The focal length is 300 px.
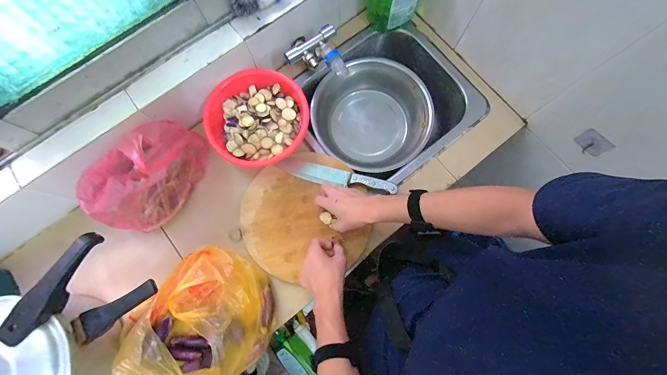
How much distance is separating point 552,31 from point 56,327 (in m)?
1.023

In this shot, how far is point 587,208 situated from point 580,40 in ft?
1.020

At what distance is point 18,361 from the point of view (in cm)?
46.8

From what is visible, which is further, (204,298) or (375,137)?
(375,137)

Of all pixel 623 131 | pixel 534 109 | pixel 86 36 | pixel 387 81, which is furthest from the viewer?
pixel 387 81

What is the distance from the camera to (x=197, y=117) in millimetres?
687

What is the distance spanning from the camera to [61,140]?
581mm

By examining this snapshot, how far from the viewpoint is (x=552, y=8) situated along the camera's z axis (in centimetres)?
53.7

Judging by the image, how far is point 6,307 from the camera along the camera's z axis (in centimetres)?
50.8

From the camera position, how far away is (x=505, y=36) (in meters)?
0.642

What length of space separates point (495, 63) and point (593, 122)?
235mm

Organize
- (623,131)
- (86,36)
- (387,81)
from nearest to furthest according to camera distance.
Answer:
(86,36)
(623,131)
(387,81)

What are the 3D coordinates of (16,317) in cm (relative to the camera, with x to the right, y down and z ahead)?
(-49.8, 20.5, 47.1)

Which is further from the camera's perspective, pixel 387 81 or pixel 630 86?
pixel 387 81

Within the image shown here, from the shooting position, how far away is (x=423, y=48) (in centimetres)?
78.6

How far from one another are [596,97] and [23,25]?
94.8cm

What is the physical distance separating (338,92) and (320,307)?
0.597 metres

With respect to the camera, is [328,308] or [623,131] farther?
[623,131]

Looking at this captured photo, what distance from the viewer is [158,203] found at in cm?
64.7

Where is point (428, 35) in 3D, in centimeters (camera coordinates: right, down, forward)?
(25.0, -39.8, 78.5)

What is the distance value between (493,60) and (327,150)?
44.3 cm

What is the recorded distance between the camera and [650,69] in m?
0.472

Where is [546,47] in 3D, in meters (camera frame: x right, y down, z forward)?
(0.424, -0.279, 0.597)
